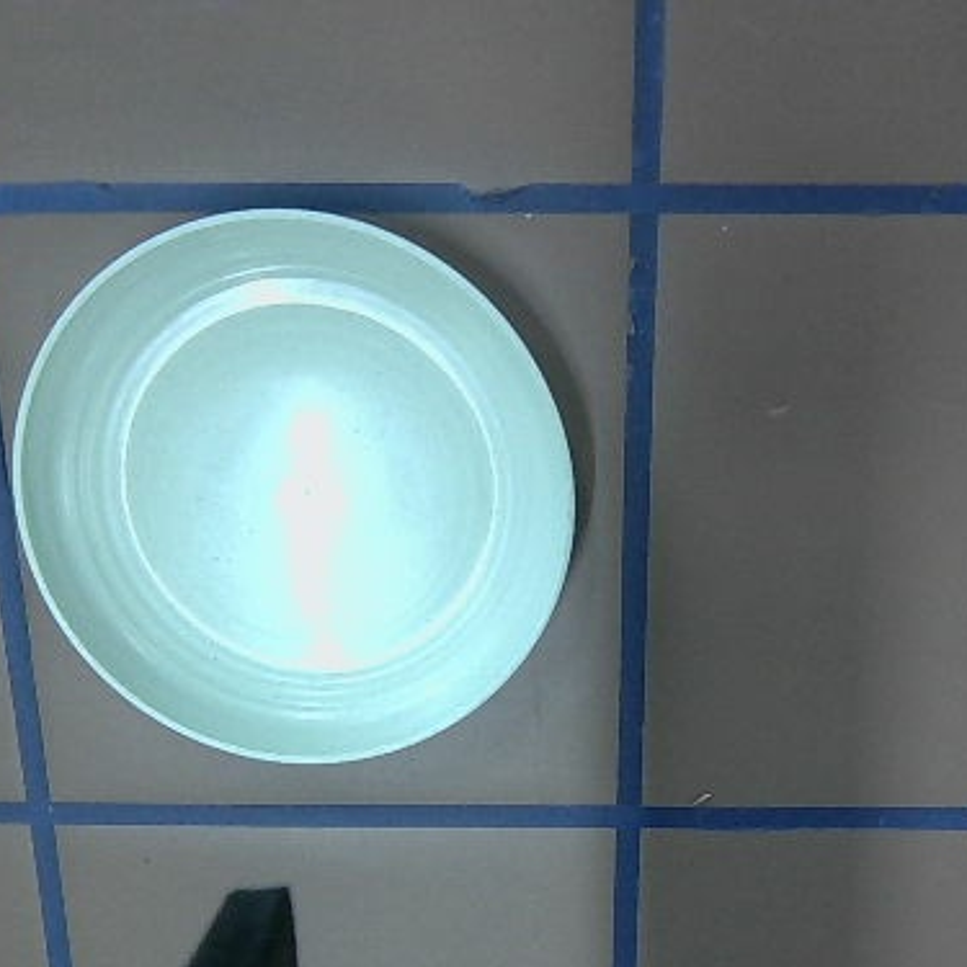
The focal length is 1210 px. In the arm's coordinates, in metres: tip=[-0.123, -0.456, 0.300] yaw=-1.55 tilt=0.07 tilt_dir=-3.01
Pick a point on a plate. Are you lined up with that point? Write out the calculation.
Plate: at (295, 470)
Going straight down, the gripper lands at: (612, 501)
Offset right in the picture ≈ -0.116 m
Offset up in the picture ≈ 0.014 m
Picture right, in the arm's axes = (cos(yaw), sin(yaw)) = (cos(-1.55), sin(-1.55)) = (0.021, -1.000)
Picture up, in the arm's axes = (-sin(yaw), cos(yaw)) = (1.000, 0.021)
Move = offset right × picture right + offset up × picture up = -0.116 × (0.021, -1.000) + 0.014 × (1.000, 0.021) = (0.012, 0.116) m
Target = tip + move = (-0.123, -0.456) + (0.012, 0.116) = (-0.111, -0.340) m
Distance to move = √(0.012² + 0.116²) = 0.117 m
Lined up (within 0.02 m)? 0.117 ≥ 0.02, so no
